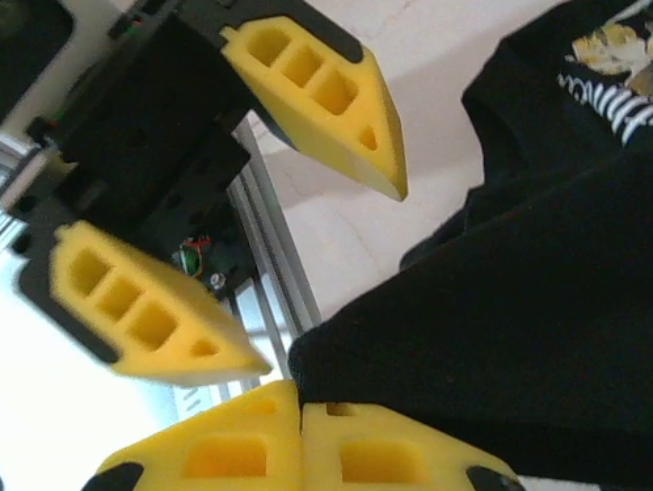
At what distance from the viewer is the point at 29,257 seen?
135 mm

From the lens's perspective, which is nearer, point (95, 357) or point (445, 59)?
point (95, 357)

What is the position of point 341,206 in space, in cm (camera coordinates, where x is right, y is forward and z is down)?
(1.2, 41.9, -3.2)

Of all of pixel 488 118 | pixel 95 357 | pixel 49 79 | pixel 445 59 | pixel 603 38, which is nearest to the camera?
pixel 95 357

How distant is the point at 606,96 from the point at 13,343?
0.715 metres

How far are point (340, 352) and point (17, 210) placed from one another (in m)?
0.118

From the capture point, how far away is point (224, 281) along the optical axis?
17.71 inches

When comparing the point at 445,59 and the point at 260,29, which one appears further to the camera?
the point at 445,59

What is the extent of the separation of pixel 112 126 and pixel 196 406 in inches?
12.75

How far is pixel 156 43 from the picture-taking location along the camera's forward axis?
14.9 centimetres

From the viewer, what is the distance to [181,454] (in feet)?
0.218

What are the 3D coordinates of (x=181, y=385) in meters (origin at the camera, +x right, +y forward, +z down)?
(-0.038, 0.136, 0.037)

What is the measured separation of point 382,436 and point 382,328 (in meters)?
0.028

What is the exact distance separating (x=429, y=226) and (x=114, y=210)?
24.0 centimetres

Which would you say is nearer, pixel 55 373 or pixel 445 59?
pixel 445 59

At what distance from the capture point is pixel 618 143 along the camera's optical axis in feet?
0.905

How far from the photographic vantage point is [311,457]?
6.6 centimetres

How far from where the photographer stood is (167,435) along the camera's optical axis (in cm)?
7.1

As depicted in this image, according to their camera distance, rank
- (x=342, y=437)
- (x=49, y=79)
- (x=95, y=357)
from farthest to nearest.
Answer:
(x=49, y=79), (x=95, y=357), (x=342, y=437)

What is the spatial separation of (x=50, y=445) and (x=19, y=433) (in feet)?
0.250

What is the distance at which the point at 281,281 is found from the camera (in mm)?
424

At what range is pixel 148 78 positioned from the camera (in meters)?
0.153

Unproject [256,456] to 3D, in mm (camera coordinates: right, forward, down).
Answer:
(-10, 73, 29)
